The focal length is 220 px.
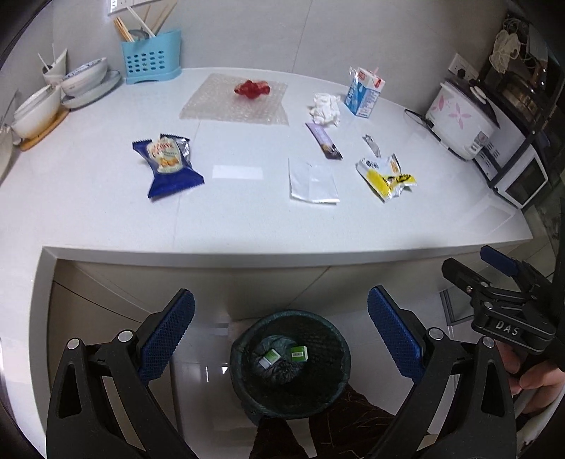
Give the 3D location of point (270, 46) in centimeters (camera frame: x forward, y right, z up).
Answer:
(41.9, -2.6, 49.3)

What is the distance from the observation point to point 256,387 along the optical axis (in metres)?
0.450

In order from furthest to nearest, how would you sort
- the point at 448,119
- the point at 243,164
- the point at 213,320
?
the point at 213,320, the point at 448,119, the point at 243,164

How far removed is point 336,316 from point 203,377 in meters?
0.695

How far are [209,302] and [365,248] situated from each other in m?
0.360

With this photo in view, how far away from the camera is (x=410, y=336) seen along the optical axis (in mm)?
66

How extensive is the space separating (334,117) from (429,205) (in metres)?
0.231

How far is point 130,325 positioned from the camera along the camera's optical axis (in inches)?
17.17

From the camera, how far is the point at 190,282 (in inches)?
12.60

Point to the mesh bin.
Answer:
(290, 364)

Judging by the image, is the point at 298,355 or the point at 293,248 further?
the point at 298,355

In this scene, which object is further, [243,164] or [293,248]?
[243,164]

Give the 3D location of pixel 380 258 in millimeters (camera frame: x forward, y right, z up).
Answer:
(256, 127, -33)

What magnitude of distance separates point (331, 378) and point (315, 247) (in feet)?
1.468

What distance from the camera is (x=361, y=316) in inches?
40.59

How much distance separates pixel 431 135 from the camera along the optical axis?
1.708 feet

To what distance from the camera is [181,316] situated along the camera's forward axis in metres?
0.091

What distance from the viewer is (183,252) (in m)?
0.194
